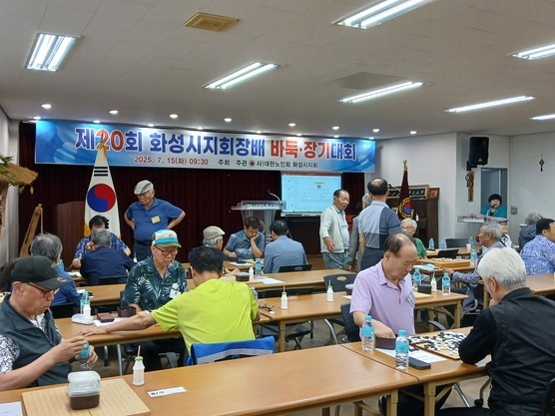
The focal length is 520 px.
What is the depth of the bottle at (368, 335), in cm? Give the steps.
Edge pixels: (365, 315), (370, 350)
True size ≈ 18.9 cm
Size in the image = √((370 - 365)² + (350 - 315)²) = 35 px
Distance from the camera = focal length · true size / size in the image = 520 · 18.9 / 35 = 280.8 cm
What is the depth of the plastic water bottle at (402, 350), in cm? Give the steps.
Edge pixels: (402, 329), (402, 370)
True size ≈ 19.2 cm
Size in the image = 370 - 329 = 41 px
Distance from the camera = focal length · true size / size in the image = 520 · 19.2 / 41 = 243.5 cm
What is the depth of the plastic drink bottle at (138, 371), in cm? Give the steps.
Edge pixels: (138, 355), (138, 386)
True size ≈ 13.2 cm
Size in the image = 386 - 355 = 31 px
Distance from the camera = focal length · true size / size in the image = 520 · 13.2 / 31 = 221.4 cm
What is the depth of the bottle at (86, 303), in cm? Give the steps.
Edge pixels: (86, 291), (87, 315)
True size ≈ 15.8 cm
Size in the image = √((87 - 86)² + (315 - 291)²) = 24 px
Distance from the camera = focal length · true size / size in the image = 520 · 15.8 / 24 = 342.3 cm
